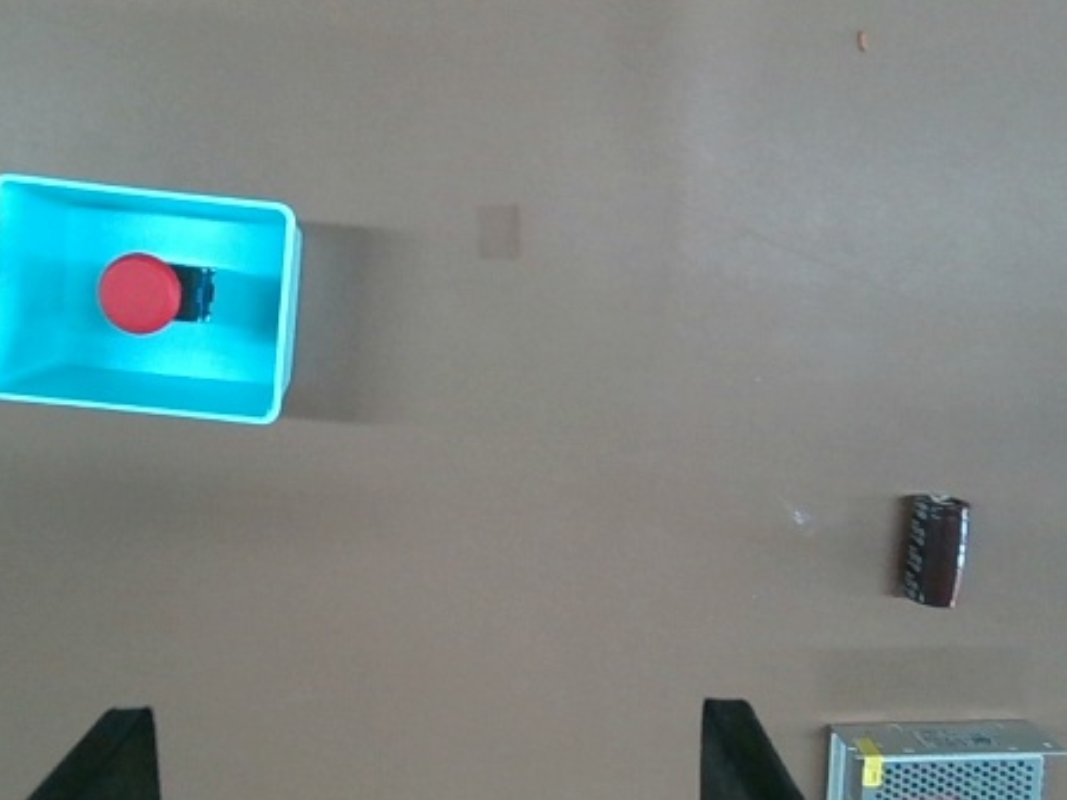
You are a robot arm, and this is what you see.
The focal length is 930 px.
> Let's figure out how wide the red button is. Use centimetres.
Approximately 3.8 centimetres.
